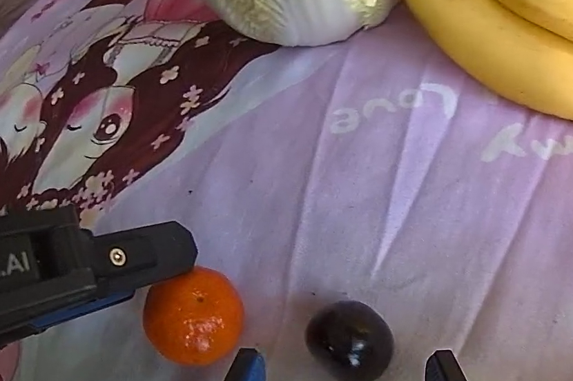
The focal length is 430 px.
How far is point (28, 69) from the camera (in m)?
0.274
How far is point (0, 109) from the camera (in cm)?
25.9
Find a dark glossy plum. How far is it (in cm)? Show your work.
Location: (349, 342)
Edge pixels: (321, 310), (383, 372)
Size in the image = √((383 - 321)² + (372 - 310)²) = 88 px
Real size ≈ 2.8 cm
Distance = focal length × real size / size in the image = 430 × 2.8 / 88 = 13.7 cm
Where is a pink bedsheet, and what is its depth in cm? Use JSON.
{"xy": [402, 189], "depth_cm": 16.1}
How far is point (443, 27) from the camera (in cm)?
15.8
